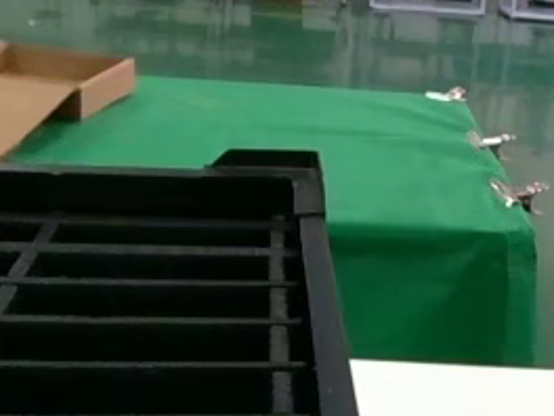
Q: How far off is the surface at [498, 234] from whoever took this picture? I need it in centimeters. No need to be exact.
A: around 92 cm
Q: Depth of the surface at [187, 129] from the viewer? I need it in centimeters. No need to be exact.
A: around 120 cm
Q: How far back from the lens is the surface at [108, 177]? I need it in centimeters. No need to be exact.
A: around 53 cm
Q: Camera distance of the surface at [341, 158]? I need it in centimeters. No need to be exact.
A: around 111 cm
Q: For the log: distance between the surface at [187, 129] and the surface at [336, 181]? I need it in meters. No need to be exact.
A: around 0.28 m
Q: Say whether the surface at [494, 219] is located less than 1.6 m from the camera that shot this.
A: yes
